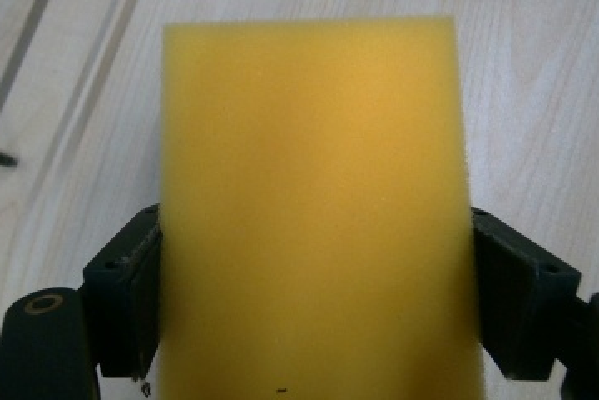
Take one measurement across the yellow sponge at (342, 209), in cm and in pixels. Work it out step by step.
Real size ≈ 6.8 cm
Edges: (162, 211), (469, 208)
Size in the image = √((469 − 162)² + (211 − 208)²) = 307 px
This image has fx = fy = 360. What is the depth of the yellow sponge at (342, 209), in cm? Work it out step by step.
Distance = focal length × real size / size in the image = 360 × 6.8 / 307 = 8.0 cm
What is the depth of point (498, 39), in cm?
13.4
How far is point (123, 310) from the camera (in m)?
0.066
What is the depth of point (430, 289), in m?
0.076
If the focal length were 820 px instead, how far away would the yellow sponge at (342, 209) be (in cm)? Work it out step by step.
Distance = focal length × real size / size in the image = 820 × 6.8 / 307 = 18.2 cm
